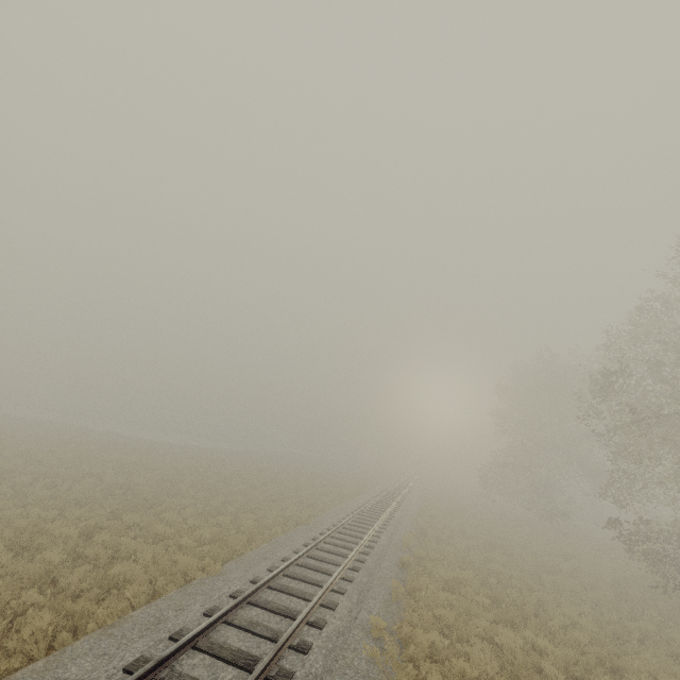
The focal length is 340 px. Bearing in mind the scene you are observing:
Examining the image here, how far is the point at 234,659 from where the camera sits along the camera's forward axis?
629 centimetres

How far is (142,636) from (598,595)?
58.2ft

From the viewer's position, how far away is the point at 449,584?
42.5ft

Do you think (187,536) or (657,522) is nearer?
(187,536)

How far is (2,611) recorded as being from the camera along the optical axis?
718 centimetres

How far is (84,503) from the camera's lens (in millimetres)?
15195

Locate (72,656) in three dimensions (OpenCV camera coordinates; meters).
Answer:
(-4.67, 5.53, 5.95)

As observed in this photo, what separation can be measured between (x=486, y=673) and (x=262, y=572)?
6.34 meters

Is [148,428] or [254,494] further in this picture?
[148,428]

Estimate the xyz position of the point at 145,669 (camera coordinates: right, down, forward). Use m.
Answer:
(-3.10, 5.24, 5.40)

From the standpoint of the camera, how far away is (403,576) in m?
12.8

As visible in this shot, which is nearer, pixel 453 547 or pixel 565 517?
pixel 453 547

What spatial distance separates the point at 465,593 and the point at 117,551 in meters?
12.2

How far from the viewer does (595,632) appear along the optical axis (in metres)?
11.8

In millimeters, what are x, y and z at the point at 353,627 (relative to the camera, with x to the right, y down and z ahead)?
(333, 7212, 8531)

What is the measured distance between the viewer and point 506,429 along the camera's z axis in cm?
3431

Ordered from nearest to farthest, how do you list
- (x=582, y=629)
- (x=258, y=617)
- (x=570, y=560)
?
(x=258, y=617) → (x=582, y=629) → (x=570, y=560)

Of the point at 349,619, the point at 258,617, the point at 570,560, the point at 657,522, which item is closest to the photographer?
the point at 258,617

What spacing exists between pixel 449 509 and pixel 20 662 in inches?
1257
